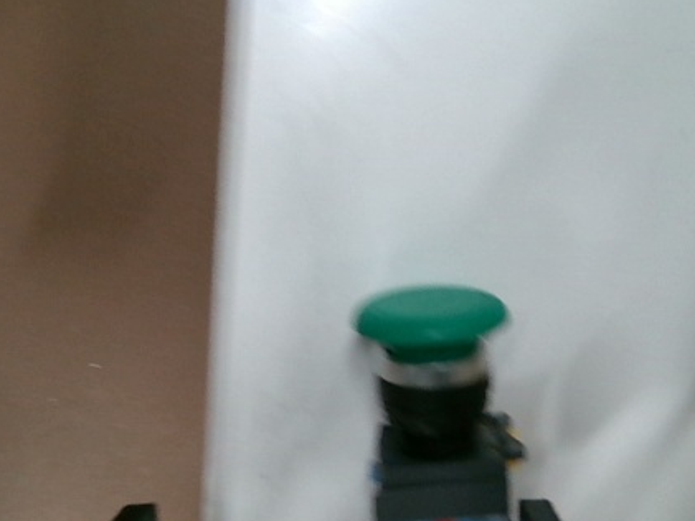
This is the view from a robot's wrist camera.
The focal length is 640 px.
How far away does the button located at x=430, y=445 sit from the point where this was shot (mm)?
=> 182 mm.
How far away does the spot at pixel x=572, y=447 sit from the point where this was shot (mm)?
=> 220 mm.
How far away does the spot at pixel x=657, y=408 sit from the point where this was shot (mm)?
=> 215 mm.
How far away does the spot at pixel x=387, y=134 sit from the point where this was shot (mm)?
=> 209 mm.
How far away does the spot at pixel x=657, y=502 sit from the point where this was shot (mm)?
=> 221 mm.
